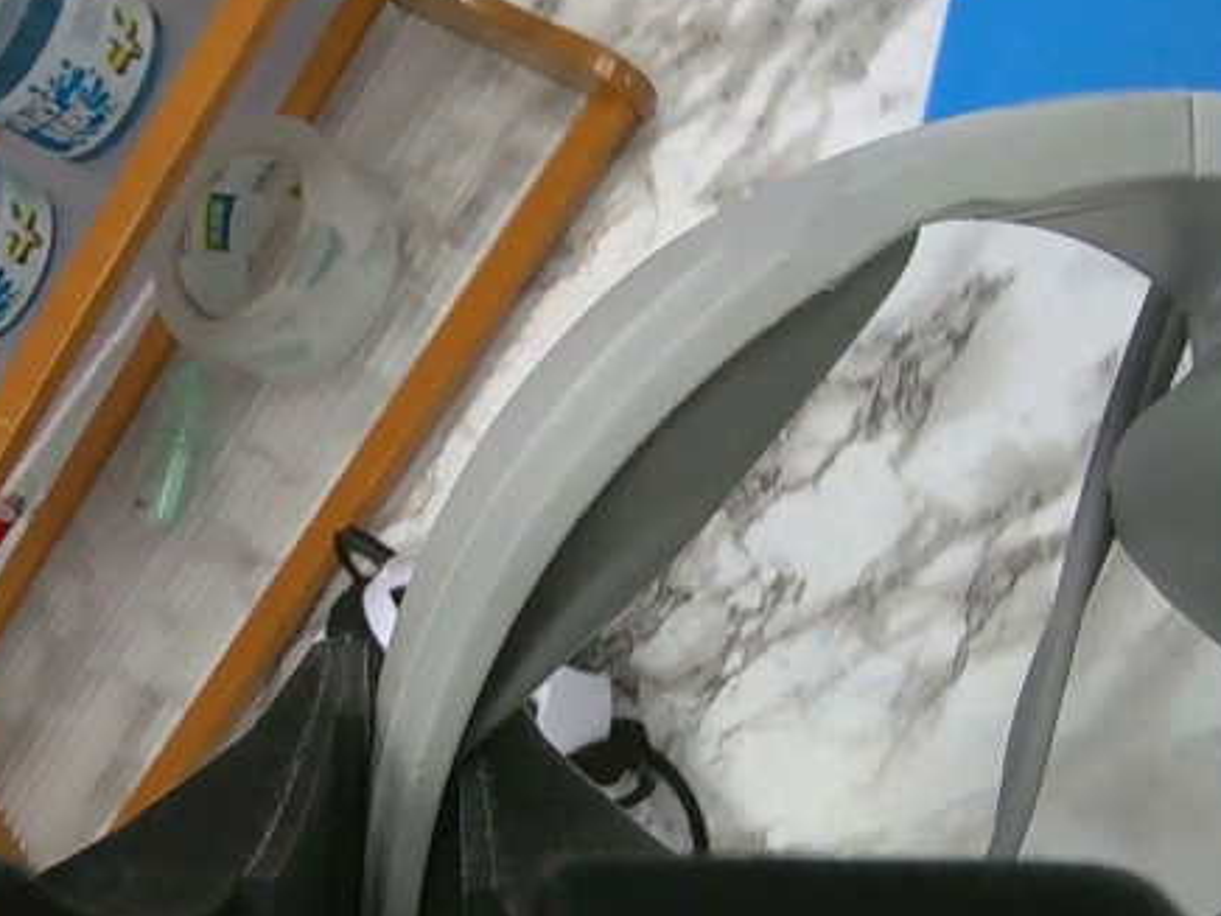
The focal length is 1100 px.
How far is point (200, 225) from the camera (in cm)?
51.6
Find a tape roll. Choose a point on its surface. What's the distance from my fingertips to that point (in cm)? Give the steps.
Where the fingertips would meet: pixel (413, 671), depth ≈ 14.9 cm
Tape roll: pixel (281, 247), depth ≈ 48.9 cm
Forward = object depth − fingertip depth = 48.9 − 14.9 = 34.0 cm
Right of the fingertips ≈ -7.4 cm
Down from the fingertips ≈ -14.5 cm
Straight-line distance = √(forward² + right² + down²) = √(34.0² + (-7.4)² + (-14.5)²) = 37.7 cm
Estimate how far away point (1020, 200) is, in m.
0.10
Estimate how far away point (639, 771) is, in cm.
38.3
